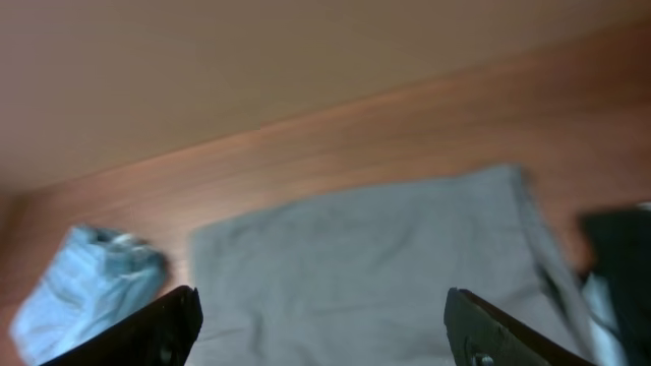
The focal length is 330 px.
In this wrist-cam shot, is the grey cloth located at (367, 265) on the left or the right side of the fingers?
=> right
How far must you still advance to be level with the grey cloth located at (367, 265), in centimetres?
=> 29
